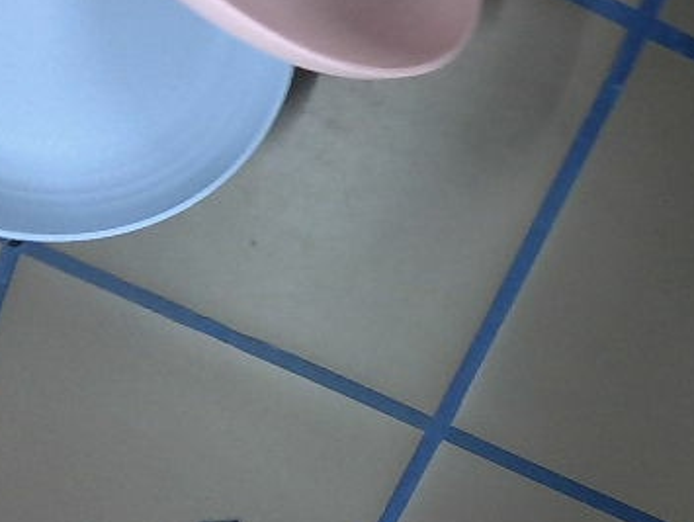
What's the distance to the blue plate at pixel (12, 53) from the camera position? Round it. 0.42 meters
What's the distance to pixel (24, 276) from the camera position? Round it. 0.50 meters
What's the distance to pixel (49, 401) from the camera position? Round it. 0.52 meters
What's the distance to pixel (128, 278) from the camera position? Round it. 0.49 meters
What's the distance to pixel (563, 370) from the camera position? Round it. 0.48 meters
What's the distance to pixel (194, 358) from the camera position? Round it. 0.50 meters
